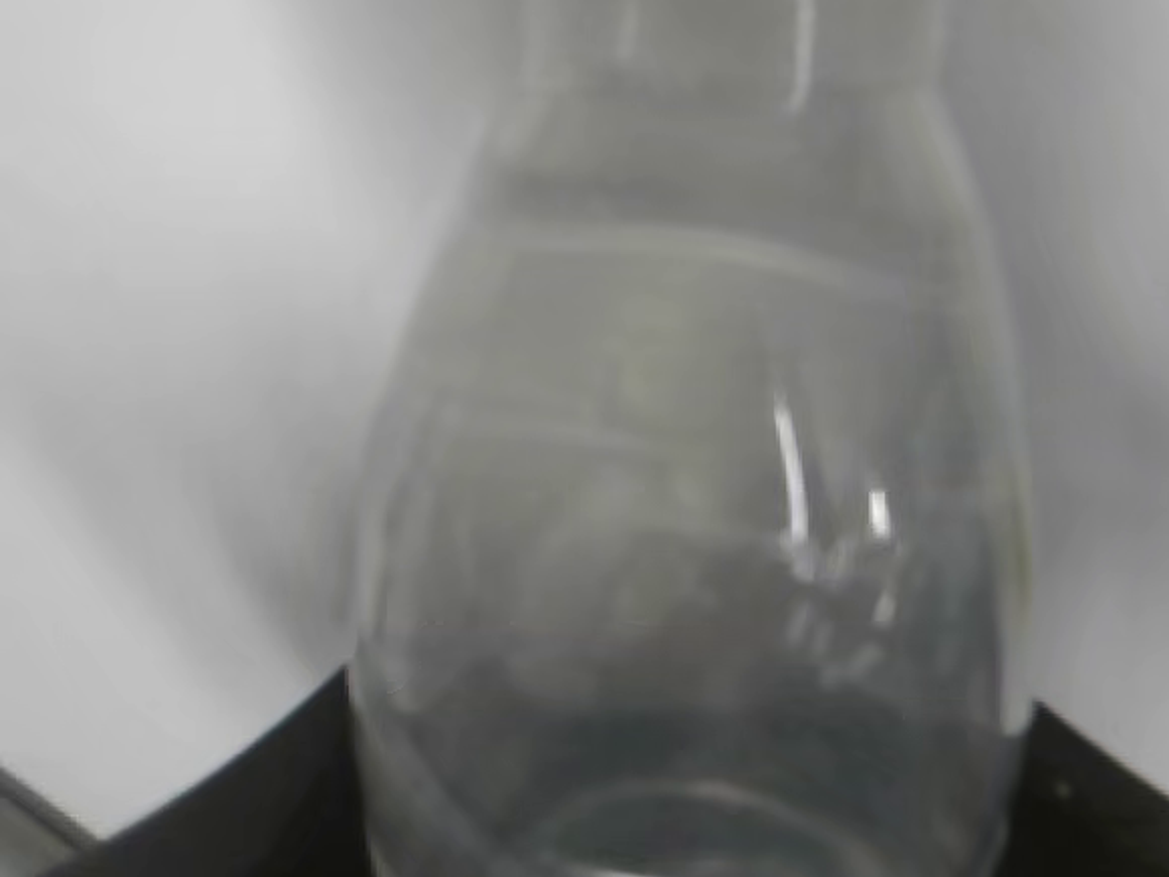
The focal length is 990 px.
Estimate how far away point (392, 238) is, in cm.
10.1
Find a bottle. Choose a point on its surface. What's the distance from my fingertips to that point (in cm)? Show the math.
Where the fingertips would meet: at (668, 714), depth: about 12.0 cm
Bottle: at (700, 468), depth: about 11.8 cm
Ahead = object depth - fingertip depth = 11.8 - 12.0 = -0.2 cm
Right of the fingertips: about 0.4 cm
Down from the fingertips: about -3.0 cm
Distance = sqrt(ahead^2 + right^2 + down^2) = sqrt((-0.2)^2 + 0.4^2 + (-3.0)^2) = 3.0 cm
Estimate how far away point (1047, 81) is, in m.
0.097
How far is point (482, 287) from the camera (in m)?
0.105
